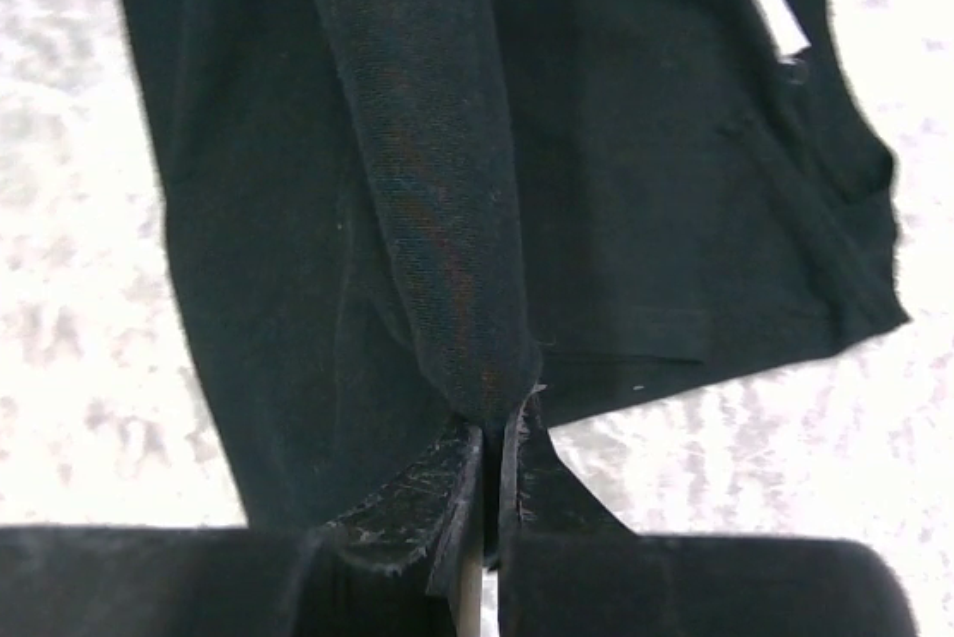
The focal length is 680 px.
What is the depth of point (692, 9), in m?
0.275
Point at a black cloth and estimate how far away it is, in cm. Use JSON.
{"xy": [469, 150], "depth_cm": 13.4}
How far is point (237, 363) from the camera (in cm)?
25.5
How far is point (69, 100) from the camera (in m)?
0.259
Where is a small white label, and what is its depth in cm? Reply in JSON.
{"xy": [790, 42], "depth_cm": 28.2}
